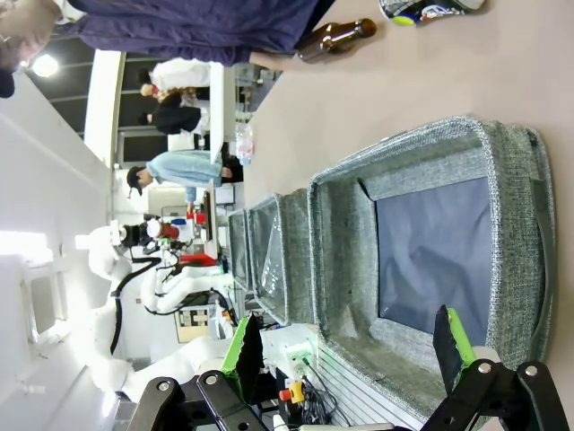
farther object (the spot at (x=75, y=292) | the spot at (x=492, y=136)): The spot at (x=75, y=292)
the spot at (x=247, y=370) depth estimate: 0.10 metres
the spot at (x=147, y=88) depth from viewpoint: 4.08 metres
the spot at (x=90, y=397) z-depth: 3.08 metres
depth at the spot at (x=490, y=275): 0.24 metres
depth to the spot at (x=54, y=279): 2.86 metres
